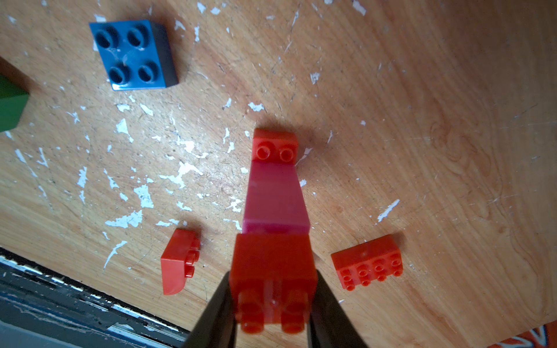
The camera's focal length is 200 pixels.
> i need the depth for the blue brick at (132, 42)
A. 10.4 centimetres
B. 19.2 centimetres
A
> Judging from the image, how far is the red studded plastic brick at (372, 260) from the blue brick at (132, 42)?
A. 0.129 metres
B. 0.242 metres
B
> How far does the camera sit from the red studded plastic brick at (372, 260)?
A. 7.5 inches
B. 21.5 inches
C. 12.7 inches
A
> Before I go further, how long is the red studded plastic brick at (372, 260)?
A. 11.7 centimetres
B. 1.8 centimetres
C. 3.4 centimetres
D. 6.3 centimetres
D
